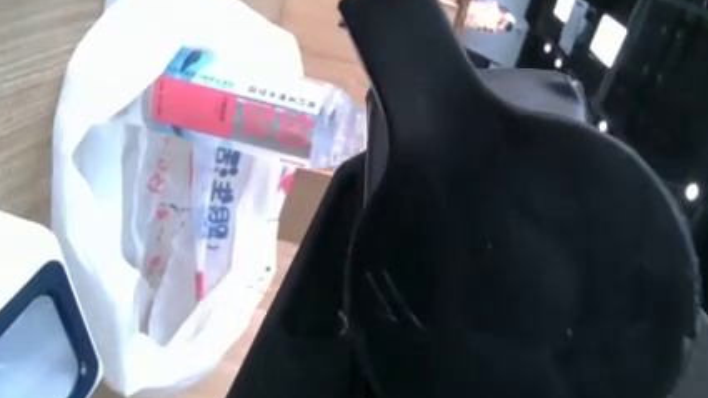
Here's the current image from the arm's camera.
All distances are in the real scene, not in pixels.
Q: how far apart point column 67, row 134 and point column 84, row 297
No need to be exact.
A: approximately 9 centimeters
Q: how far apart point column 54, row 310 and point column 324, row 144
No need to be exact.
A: approximately 16 centimeters
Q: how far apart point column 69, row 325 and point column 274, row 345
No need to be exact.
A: approximately 24 centimeters
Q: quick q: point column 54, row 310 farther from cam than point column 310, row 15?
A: nope
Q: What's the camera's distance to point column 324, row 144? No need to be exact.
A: approximately 34 centimeters
